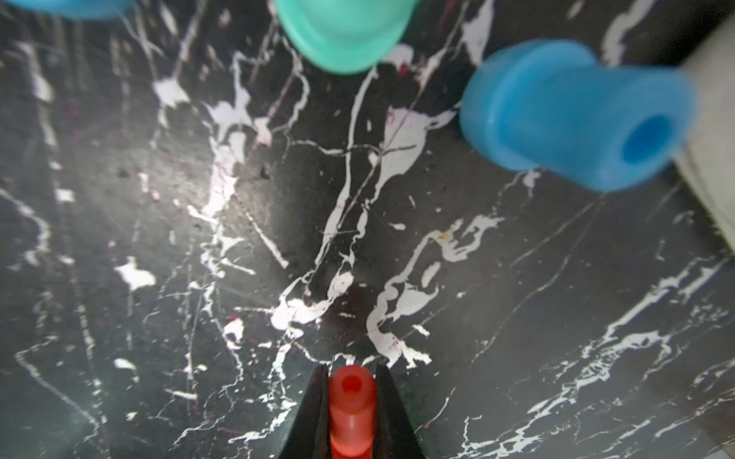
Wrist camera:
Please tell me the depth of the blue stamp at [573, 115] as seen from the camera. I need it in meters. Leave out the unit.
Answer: 0.044
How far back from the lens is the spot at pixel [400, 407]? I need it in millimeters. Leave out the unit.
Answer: 74
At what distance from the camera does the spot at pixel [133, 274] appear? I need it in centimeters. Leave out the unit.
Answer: 8.9
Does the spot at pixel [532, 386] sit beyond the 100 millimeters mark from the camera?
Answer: Yep.
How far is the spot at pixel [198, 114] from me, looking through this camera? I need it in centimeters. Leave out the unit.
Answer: 6.7
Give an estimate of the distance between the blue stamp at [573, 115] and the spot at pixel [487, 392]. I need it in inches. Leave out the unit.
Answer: 6.2
